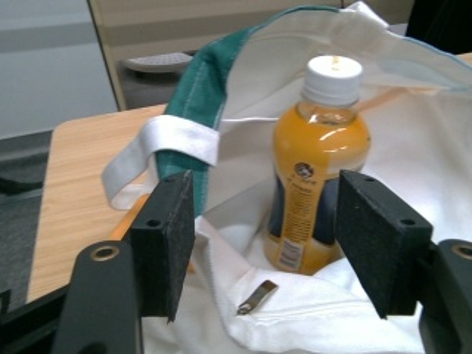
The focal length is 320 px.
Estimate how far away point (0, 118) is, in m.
1.28
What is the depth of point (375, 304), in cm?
7.9
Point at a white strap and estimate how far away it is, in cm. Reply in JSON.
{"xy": [168, 133], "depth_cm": 18.3}
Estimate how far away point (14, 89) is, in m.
1.23
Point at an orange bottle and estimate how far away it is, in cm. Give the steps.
Location: (320, 143)
Endpoints: (274, 161), (359, 168)
Size in the image = √((359 - 274)² + (168 - 161)²) = 85 px
Real size ≈ 5.1 cm
Distance from the camera = focal length · real size / size in the image = 320 · 5.1 / 85 = 19.2 cm
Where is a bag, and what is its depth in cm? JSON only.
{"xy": [434, 103], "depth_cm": 29.1}
